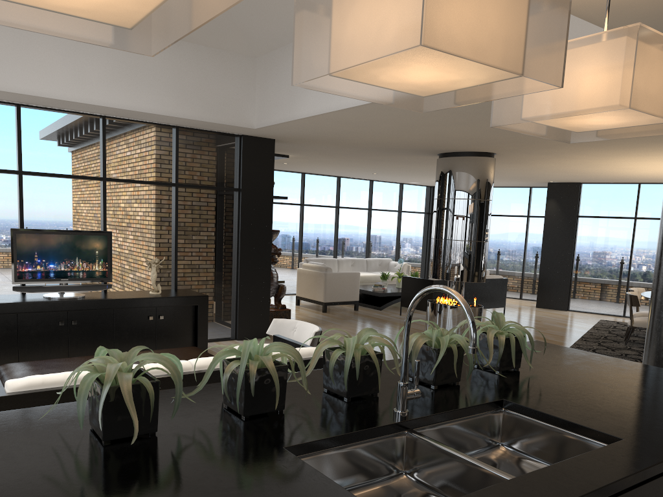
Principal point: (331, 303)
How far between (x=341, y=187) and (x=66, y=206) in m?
7.87

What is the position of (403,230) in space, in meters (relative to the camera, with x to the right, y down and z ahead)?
(1.86, -1.87, 14.74)

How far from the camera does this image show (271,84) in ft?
21.5

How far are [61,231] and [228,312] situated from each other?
8.03 ft

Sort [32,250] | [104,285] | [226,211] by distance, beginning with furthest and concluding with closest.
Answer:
[226,211]
[104,285]
[32,250]

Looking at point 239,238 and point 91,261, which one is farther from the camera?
point 239,238

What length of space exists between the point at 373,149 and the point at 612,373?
6.46 meters

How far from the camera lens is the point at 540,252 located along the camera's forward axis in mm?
13765

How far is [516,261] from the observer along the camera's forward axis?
14.1m

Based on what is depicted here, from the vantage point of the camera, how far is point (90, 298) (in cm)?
605

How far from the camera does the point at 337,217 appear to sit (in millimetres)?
13418

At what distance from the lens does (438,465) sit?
5.32 feet

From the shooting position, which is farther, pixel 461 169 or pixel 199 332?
pixel 461 169

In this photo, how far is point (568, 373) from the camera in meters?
2.39

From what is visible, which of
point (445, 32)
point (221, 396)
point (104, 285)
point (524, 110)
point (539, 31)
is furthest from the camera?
point (104, 285)

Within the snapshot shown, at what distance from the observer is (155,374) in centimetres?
323

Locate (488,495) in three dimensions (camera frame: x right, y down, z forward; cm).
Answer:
(34, 42, 126)

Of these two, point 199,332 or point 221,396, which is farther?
point 199,332

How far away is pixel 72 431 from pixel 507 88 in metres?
1.57

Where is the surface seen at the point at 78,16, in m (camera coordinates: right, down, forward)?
(-0.56, -0.63, 1.26)

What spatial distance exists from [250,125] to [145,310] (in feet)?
8.30

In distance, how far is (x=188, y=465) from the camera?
134 centimetres

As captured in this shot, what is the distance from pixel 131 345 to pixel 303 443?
5324 millimetres
